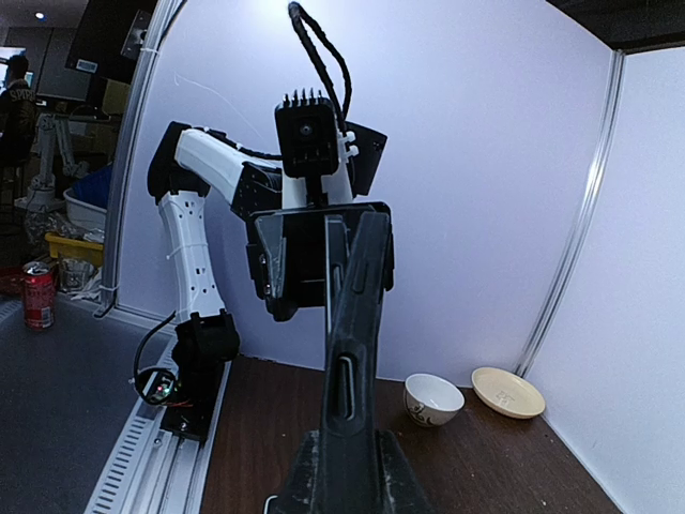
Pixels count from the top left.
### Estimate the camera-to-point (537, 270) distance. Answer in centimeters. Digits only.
81

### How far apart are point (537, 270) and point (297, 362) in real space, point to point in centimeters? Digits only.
61

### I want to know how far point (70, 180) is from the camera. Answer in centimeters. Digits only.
95

